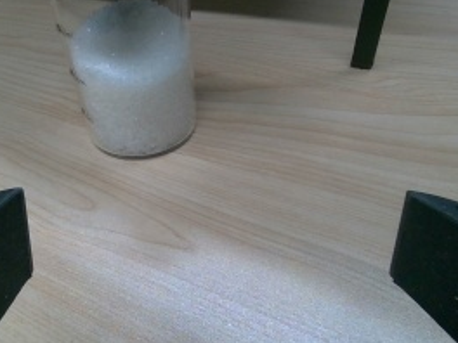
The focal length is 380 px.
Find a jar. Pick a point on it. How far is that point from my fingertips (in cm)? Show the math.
Where the fingertips would meet: at (206, 202), depth ≈ 11.2 cm
Jar: at (122, 4), depth ≈ 18.0 cm
Forward = object depth - fingertip depth = 18.0 - 11.2 = 6.8 cm
Right of the fingertips ≈ -3.5 cm
Down from the fingertips ≈ -9.0 cm
Straight-line distance = √(forward² + right² + down²) = √(6.8² + (-3.5)² + (-9.0)²) = 11.8 cm
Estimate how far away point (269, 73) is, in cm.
30.1
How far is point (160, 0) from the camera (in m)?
0.185
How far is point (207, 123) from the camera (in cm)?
26.0
